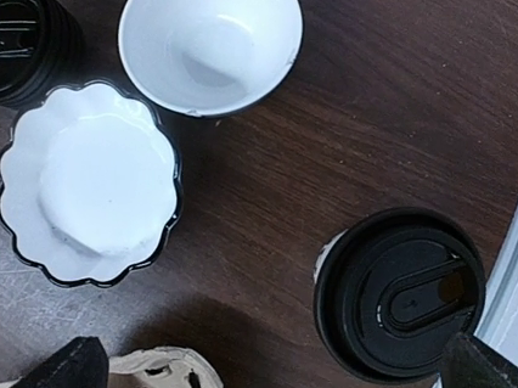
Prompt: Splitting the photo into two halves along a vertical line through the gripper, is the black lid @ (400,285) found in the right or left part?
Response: right

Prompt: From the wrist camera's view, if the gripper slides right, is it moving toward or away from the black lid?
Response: toward

